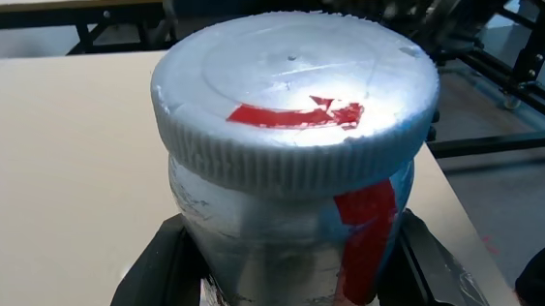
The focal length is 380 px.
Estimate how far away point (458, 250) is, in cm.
27.7
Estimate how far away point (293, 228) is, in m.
0.079
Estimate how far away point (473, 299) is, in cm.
8.2
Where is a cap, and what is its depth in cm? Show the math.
Position in the image: (295, 104)
Endpoints: (154, 105), (435, 105)
Apparent span = 435 − 154 = 281 px
Physical span ≈ 5.5 cm
Distance from the camera = focal length × physical span ÷ apparent span = 380 × 5.5 ÷ 281 = 7.4 cm
